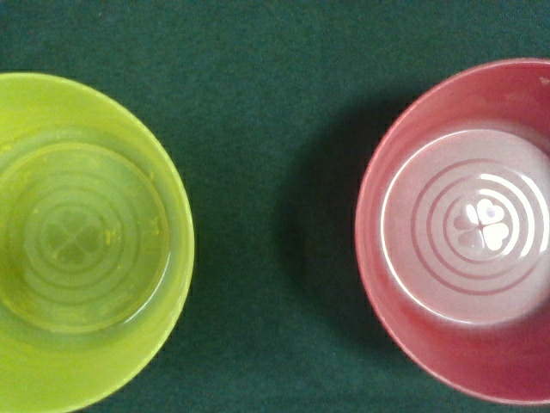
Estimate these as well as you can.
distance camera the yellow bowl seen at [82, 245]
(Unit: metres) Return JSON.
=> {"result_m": 0.226}
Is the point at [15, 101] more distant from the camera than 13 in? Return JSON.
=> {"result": false}
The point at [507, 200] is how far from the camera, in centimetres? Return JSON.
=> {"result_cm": 22.2}
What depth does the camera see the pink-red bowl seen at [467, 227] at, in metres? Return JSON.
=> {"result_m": 0.222}
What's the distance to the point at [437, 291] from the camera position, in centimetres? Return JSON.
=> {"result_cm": 22.2}
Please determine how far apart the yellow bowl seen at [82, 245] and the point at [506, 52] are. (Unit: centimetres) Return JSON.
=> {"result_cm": 20.0}
